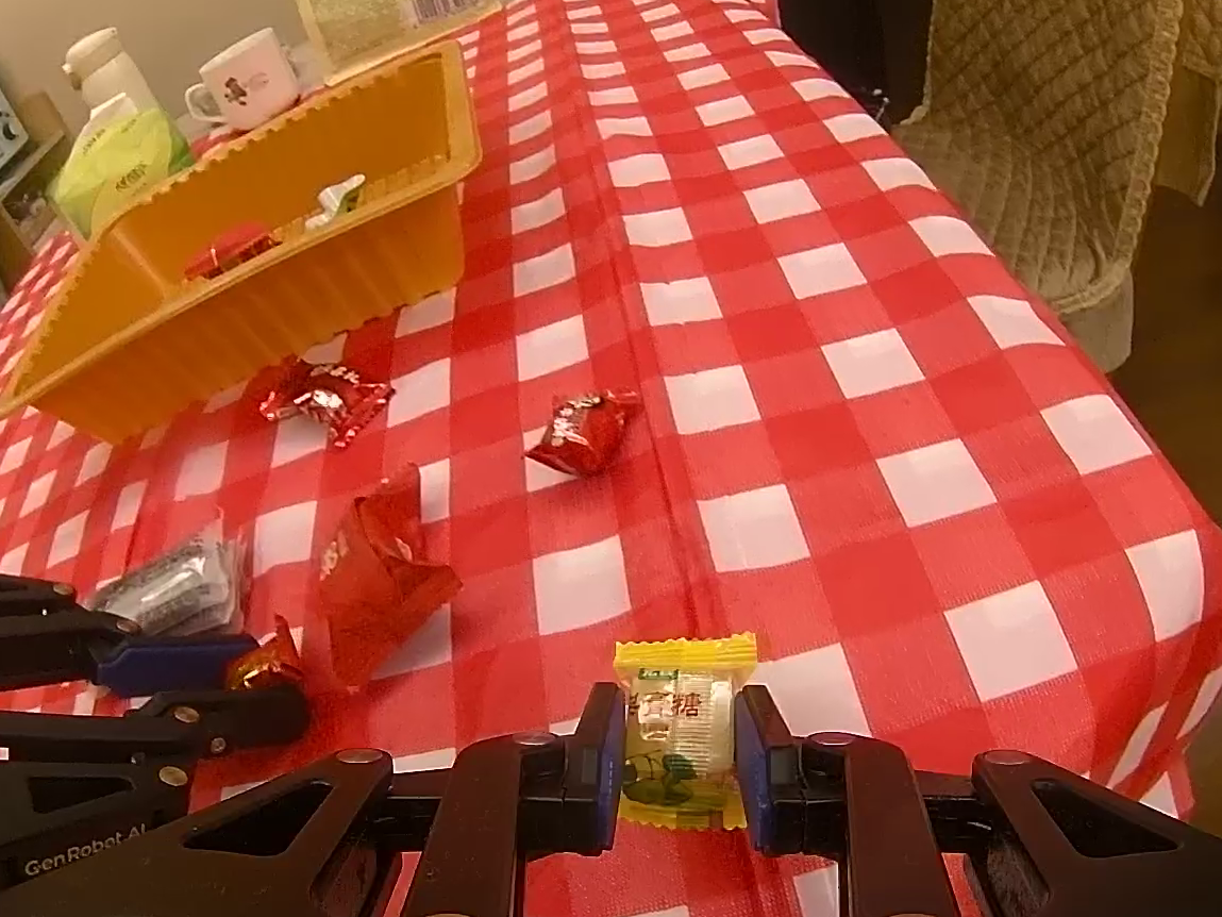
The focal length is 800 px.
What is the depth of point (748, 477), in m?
0.240
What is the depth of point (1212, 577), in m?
0.200
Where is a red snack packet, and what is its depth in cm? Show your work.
Location: (583, 437)
Opposite edges: (562, 472), (600, 393)
Size in pixels = √((600 - 562)² + (472 - 393)²) = 88 px
Physical size ≈ 2.9 cm
Depth = focal length × physical size / size in pixels = 800 × 2.9 / 88 = 26.4 cm
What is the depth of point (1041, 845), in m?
0.068
